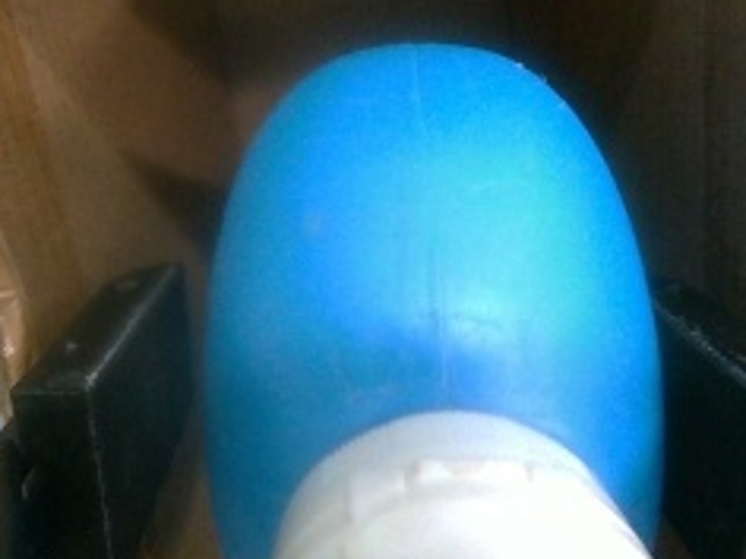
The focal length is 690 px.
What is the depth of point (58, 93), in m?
0.10
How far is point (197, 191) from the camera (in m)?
0.17
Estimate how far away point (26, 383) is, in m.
0.07
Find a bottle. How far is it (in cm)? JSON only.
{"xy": [434, 367], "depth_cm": 6.3}
